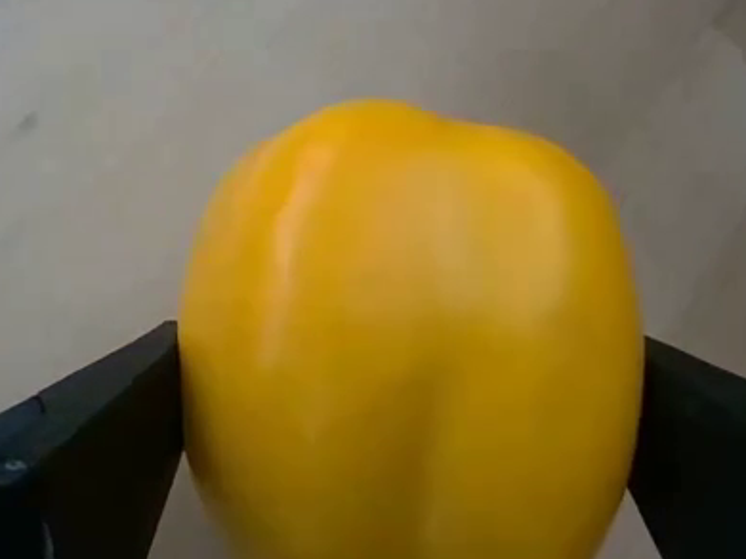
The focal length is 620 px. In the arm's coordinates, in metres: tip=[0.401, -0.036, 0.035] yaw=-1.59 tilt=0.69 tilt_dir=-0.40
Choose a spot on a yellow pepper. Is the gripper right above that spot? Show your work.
Yellow pepper: pixel (411, 346)
Where the gripper would land: (377, 355)
Gap right in the image ≈ -0.008 m (measured in the arm's xy plane; from this camera angle, the point appears right of the landing spot)
Gap up in the image ≈ -0.002 m
Image right, in the arm's axes = (cos(yaw), sin(yaw)) = (cos(-1.59), sin(-1.59)) = (-0.019, -1.000)
Image up, in the arm's axes = (-sin(yaw), cos(yaw)) = (1.000, -0.019)
Move = gap right * image right + gap up * image up = -0.008 * (-0.019, -1.000) + (-0.002) * (1.000, -0.019) = (-0.002, 0.008) m
Goal = tip + move = (0.401, -0.036) + (-0.002, 0.008) = (0.399, -0.028) m
Length of the move = sqrt((-0.002)^2 + 0.008^2) = 0.008 m
Lined up (within 0.02 m)? 0.008 < 0.02, so yes
